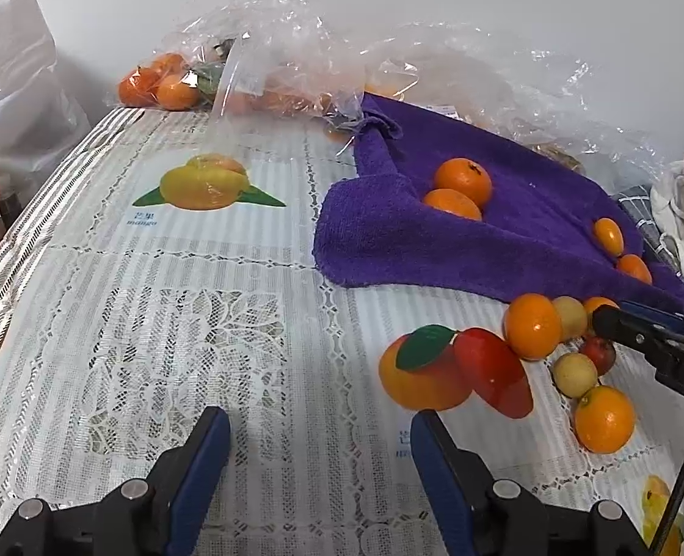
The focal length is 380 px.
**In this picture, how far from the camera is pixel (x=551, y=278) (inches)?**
The camera is 8.0 in from pixel (x=551, y=278).

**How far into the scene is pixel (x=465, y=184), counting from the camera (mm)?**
I'd say 241 mm.

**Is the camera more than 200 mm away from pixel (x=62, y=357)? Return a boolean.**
False

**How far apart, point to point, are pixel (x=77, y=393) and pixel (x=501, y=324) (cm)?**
Straight line: 20.3 cm.

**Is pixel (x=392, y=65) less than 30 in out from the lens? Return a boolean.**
True

